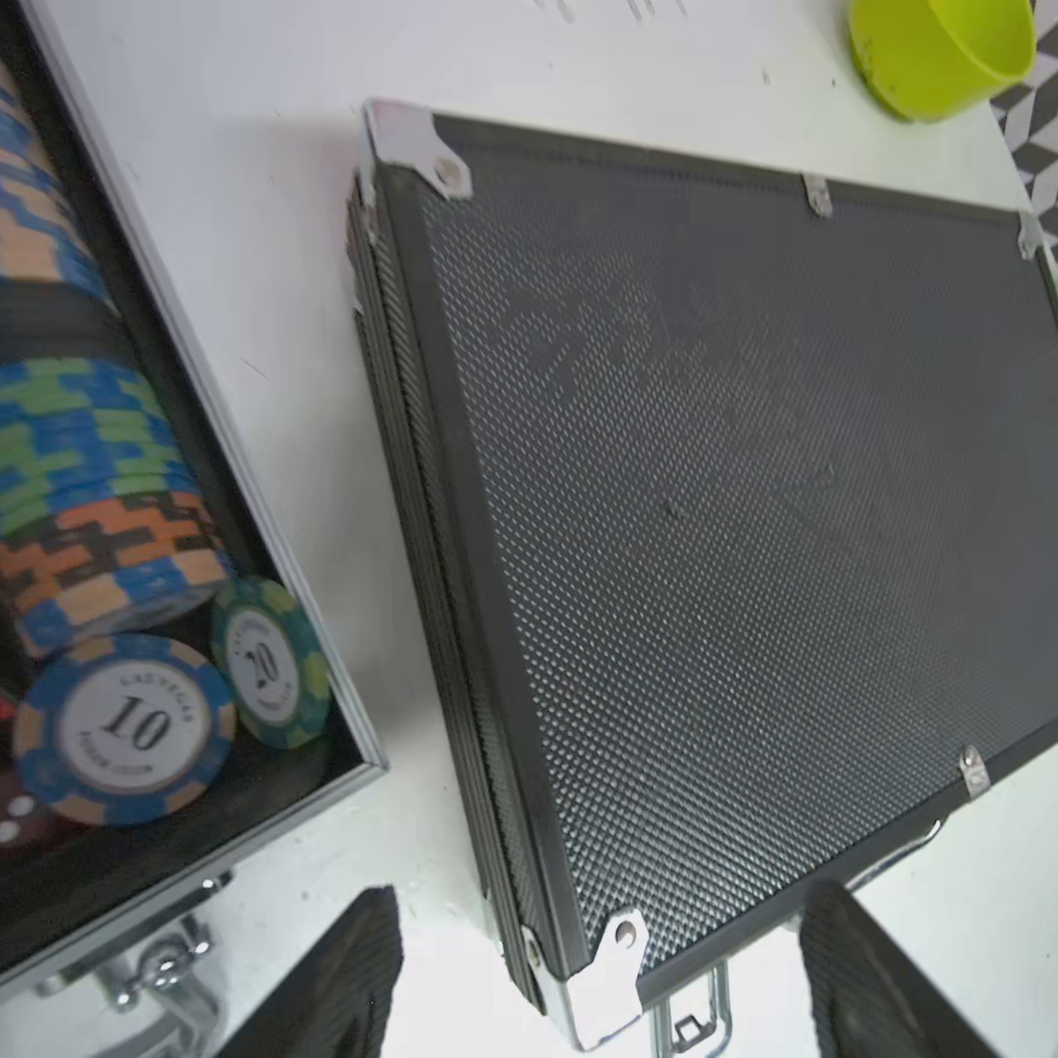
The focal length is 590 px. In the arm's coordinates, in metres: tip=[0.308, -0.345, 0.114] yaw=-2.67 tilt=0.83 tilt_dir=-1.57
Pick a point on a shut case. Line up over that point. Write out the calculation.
Shut case: at (773, 513)
Where the gripper would land: (405, 799)
Error right in the image ≈ 0.086 m
Error up in the image ≈ 0.075 m
Image right, in the arm's axes = (cos(yaw), sin(yaw)) = (cos(-2.67), sin(-2.67)) = (-0.891, -0.454)
Image up, in the arm's axes = (-sin(yaw), cos(yaw)) = (0.454, -0.891)
Move = error right · image right + error up · image up = 0.086 · (-0.891, -0.454) + 0.075 · (0.454, -0.891) = (-0.043, -0.106) m
New position = tip + move = (0.308, -0.345) + (-0.043, -0.106) = (0.265, -0.451) m
Length of the move = √((-0.043)² + (-0.106)²) = 0.114 m
Already lined up (within 0.02 m)? 0.114 ≥ 0.02, so no
